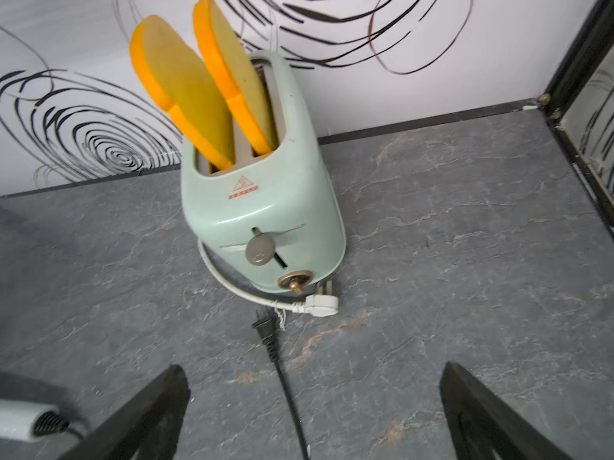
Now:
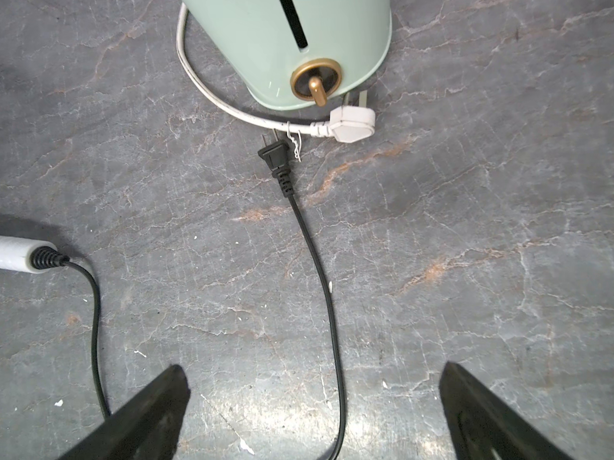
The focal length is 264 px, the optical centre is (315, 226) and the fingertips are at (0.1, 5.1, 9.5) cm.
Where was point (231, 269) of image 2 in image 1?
[221, 433]
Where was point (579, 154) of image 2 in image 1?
[482, 330]
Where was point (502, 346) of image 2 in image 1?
out of view
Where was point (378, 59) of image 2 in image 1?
[337, 262]
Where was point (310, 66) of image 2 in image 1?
[290, 275]
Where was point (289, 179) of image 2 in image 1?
[275, 346]
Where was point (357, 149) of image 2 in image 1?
[327, 321]
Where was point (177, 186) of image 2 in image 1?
[182, 350]
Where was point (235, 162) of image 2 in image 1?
[233, 329]
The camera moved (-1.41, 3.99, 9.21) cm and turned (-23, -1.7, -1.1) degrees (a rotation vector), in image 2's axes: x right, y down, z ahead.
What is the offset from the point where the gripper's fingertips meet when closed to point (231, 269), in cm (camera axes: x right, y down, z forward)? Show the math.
In image 1: (221, 433)
Lens distortion: small, but non-square pixels can throw off triangulation
Estimated depth ~ 25.3 cm
Right of the camera ~ -8.0 cm
Down from the camera ~ 3.8 cm
Offset = (right, down, depth) - fingertips = (-8.0, 3.8, 25.3) - (0.1, 5.1, 9.5) = (-8.1, -1.3, 15.8) cm
Between the fingers? no
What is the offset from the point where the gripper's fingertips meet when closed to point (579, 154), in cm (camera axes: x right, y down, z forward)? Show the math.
In image 1: (482, 330)
Lens distortion: small
Corrected for the turn = (482, 330) rotated by (23, 1.7, 1.1) degrees = (480, 223)
Parallax in x = 480 - 579 = -99 px
Pixels from centre = 480 - 315 = 165 px
Depth = (focal length * move right - pixels from centre * move ahead) / parallax = (264 * (-1.41) - 165 * 9.21) / (-99) = (-372.24 - 1519.65) / (-99) = -1891.89 / (-99) = 19.1 cm
Right of the camera ~ 19.2 cm
Down from the camera ~ -4.9 cm
Offset = (right, down, depth) - fingertips = (19.2, -4.9, 19.1) - (0.1, 5.1, 9.5) = (19.1, -10.0, 9.6) cm
Between the fingers? no
